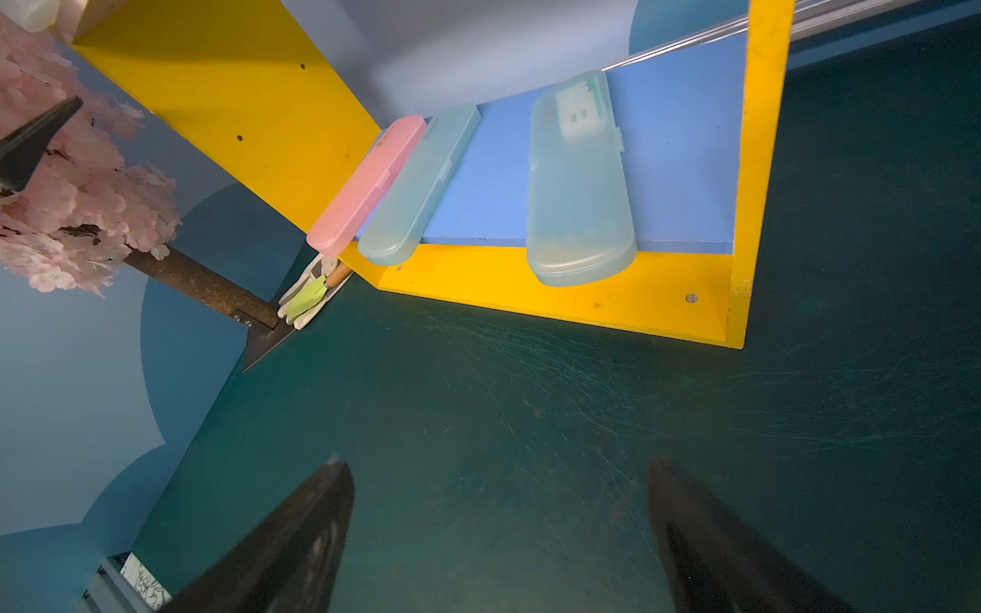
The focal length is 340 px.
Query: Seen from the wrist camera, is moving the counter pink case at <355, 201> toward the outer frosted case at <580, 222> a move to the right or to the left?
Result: right
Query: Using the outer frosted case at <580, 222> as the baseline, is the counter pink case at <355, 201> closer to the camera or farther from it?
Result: farther
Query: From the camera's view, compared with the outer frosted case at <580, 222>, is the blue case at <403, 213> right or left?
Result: left
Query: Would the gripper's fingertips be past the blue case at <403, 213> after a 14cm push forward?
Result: no
